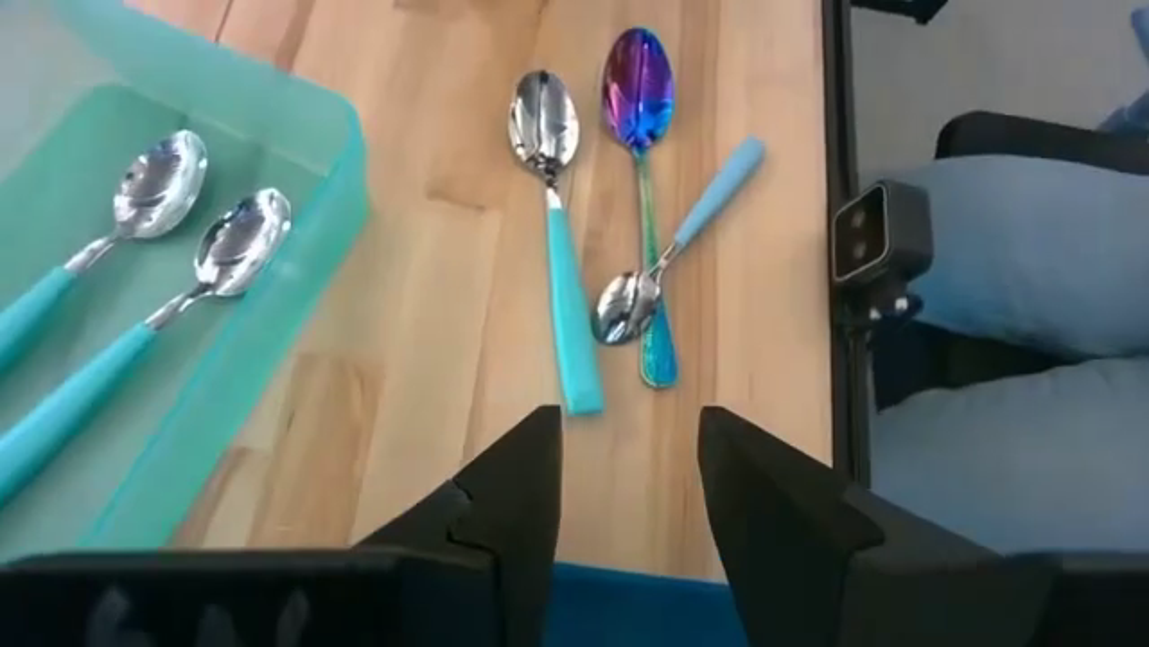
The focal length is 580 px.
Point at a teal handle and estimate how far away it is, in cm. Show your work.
Location: (580, 378)
Edges: (553, 208), (586, 414)
Size in the image = sqrt((586 - 553)^2 + (414 - 208)^2) = 209 px
Real size ≈ 11.1 cm
Depth = focal length * real size / size in the image = 580 * 11.1 / 209 = 30.8 cm
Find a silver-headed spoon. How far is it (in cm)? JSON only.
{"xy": [632, 295], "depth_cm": 30.5}
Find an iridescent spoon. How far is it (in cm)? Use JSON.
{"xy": [636, 74], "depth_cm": 32.5}
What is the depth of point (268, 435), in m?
0.268
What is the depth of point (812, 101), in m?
0.364
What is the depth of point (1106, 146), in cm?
64.9
